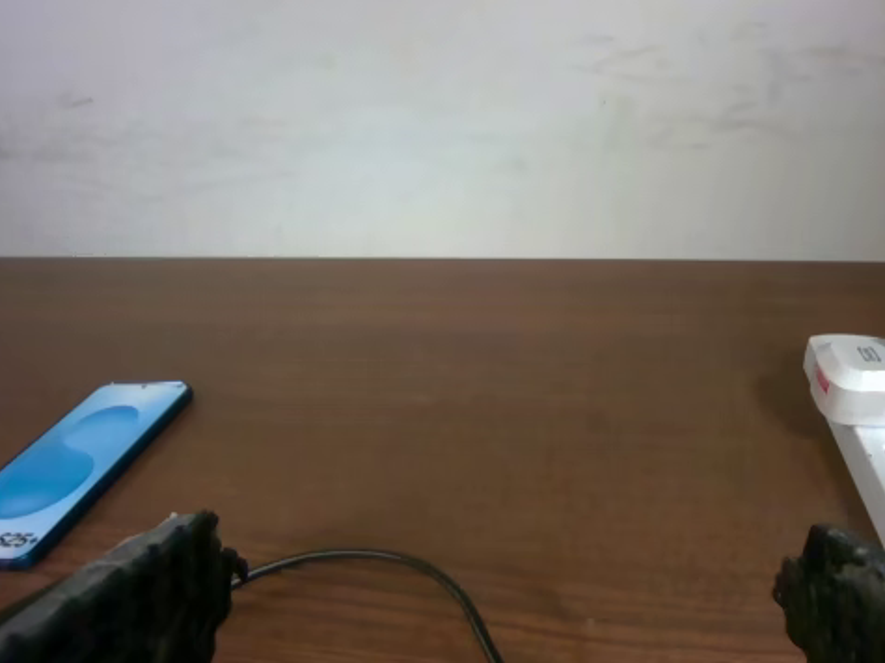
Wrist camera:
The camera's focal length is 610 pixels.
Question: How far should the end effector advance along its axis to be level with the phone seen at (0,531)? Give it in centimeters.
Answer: The forward offset of the phone seen at (0,531) from the gripper's fingertips along the gripper's pointing direction is 17.3 cm.

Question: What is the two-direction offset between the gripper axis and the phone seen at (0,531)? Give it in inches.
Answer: Aligning the claw with the phone seen at (0,531) in the gripper frame takes 10.9 in left and 6.4 in down.

